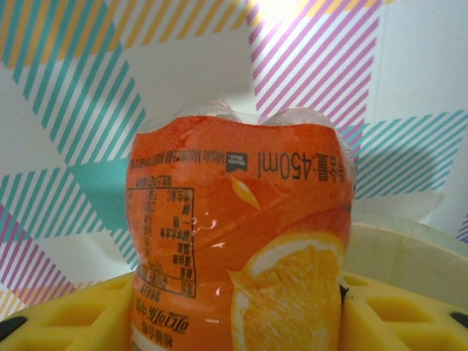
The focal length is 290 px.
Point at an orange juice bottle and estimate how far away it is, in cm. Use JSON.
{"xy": [239, 206], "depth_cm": 6.3}
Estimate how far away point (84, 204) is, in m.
0.287
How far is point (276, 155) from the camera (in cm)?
6.6
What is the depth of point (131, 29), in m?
0.190
